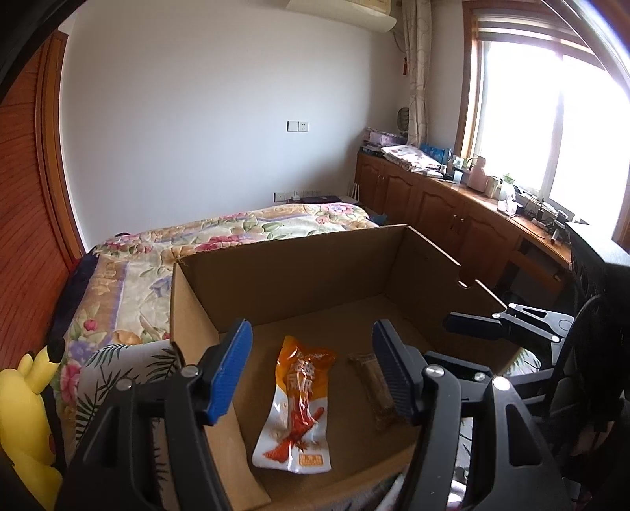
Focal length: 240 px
Which one is closer up, the orange-and-white snack packet @ (295,405) or the open cardboard box @ (299,267)?
the orange-and-white snack packet
How far away does the floral quilt @ (165,252) sit from the point where this was shot in mm? Roughly is fine. Don't use digits.
eight hundred fifty-nine millimetres
I'd like to know which is nearer the camera: pixel (499,244) or pixel (273,125).
pixel (499,244)
how about pixel (322,79), is it farther than 4000 millimetres from the camera
(Y/N)
N
If I'm looking through this camera, how far away is pixel (327,71) in mm? Roughly is fine. Don't use digits.
one thousand four hundred eighty-five millimetres
What's nearer the camera in this picture, pixel (410,307) or pixel (194,70)?
pixel (410,307)
Looking at this photo, what's the depth of pixel (163,103) in mm? Roughly is fine. Don't use digits.
one thousand one hundred seventy-two millimetres
